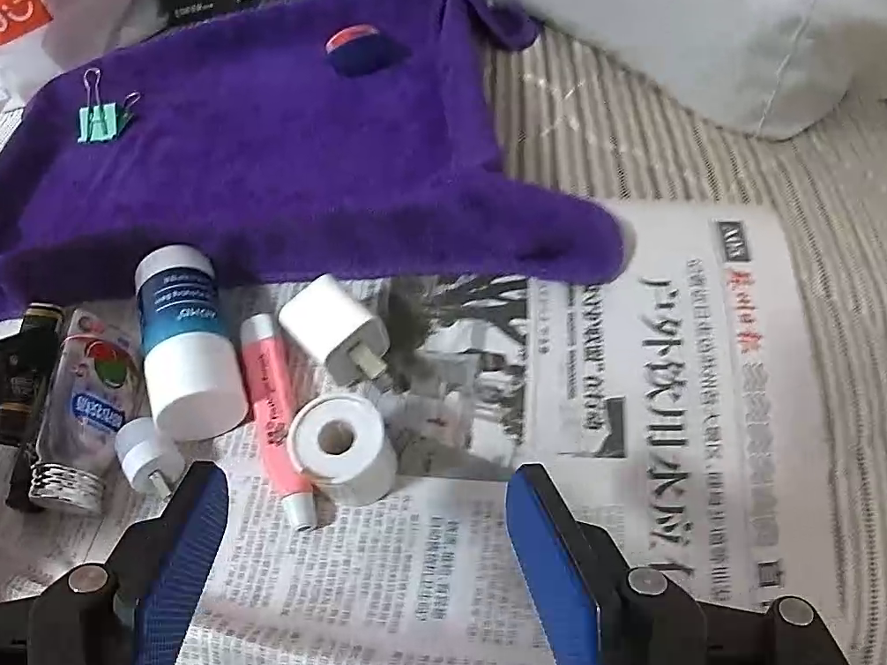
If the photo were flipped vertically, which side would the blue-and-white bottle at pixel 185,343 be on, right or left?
left

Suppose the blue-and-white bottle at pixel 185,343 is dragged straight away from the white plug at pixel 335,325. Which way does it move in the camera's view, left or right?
left

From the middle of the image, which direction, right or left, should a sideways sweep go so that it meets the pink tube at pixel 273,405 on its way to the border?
left

